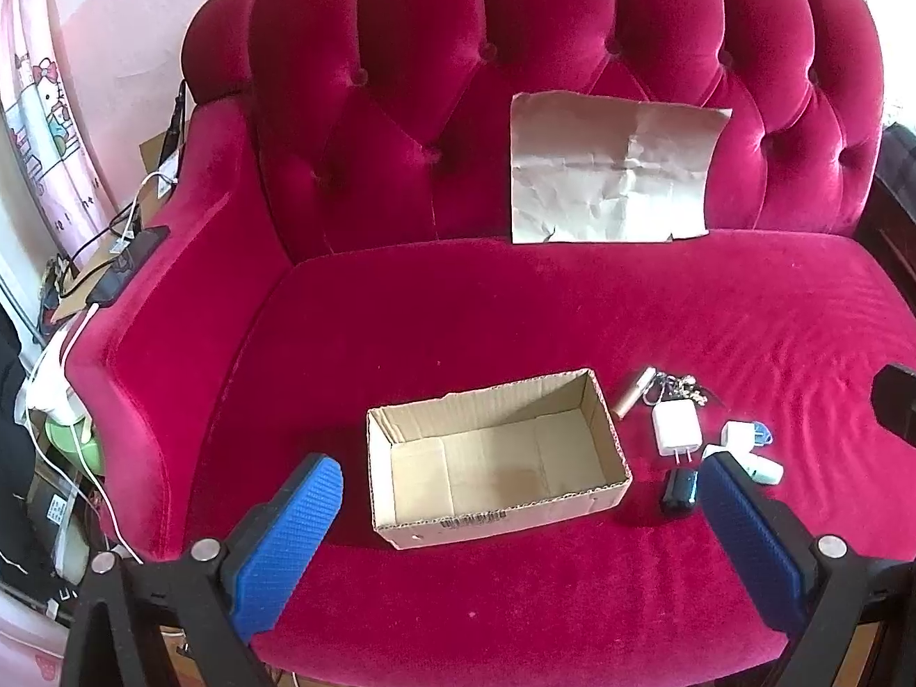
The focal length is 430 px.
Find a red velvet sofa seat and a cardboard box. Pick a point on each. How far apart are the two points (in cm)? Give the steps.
Red velvet sofa seat: at (336, 268), depth: about 62.5 cm
Cardboard box: at (529, 453), depth: about 40.6 cm
Gap in the image plane: about 36.8 cm
Depth gap = 62.5 - 40.6 = 21.9 cm
Straight-line distance = sqrt(gap in the image plane^2 + depth gap^2) = sqrt(36.8^2 + 21.9^2) = 42.8 cm
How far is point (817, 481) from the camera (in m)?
0.36
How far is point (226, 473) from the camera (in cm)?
39.5
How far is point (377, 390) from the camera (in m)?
0.47
